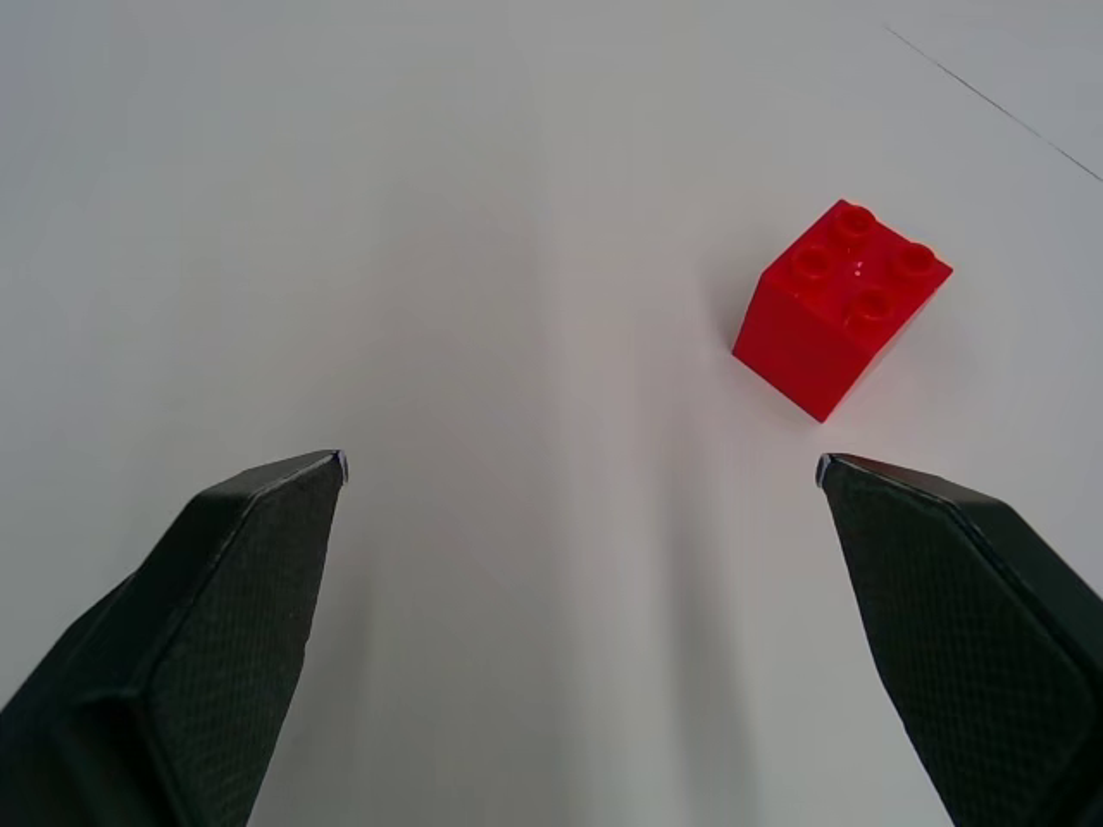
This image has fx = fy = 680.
How long is the red cube, as best you can tell?
Answer:
It measures roughly 4.4 centimeters.
Can you estimate how wide the red cube actually is?
Answer:
Roughly 3.0 centimeters.
